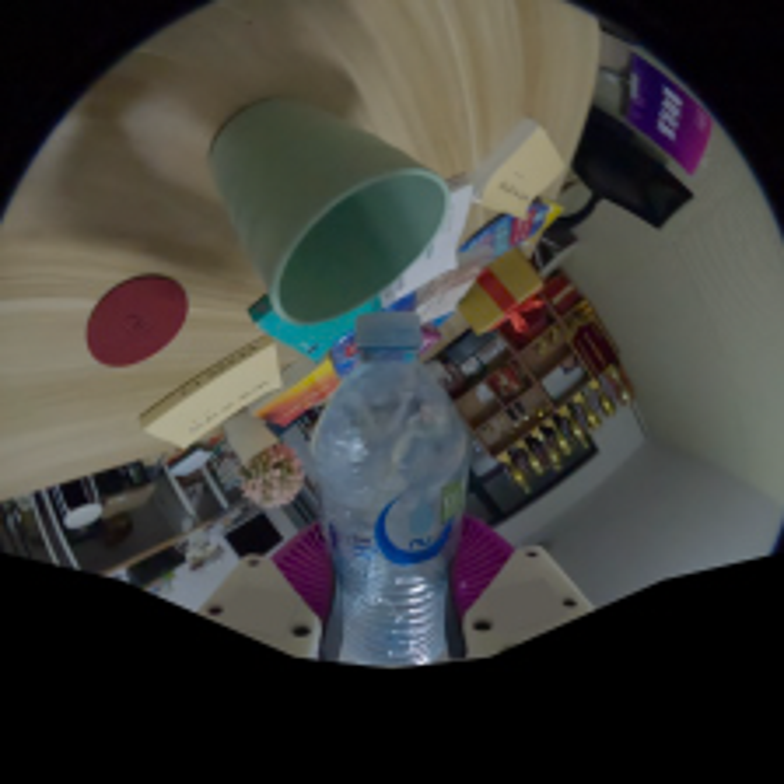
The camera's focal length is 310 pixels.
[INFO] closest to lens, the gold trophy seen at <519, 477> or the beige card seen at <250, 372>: The beige card.
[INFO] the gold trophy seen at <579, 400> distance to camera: 2888 mm.
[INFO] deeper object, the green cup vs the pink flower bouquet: The pink flower bouquet.
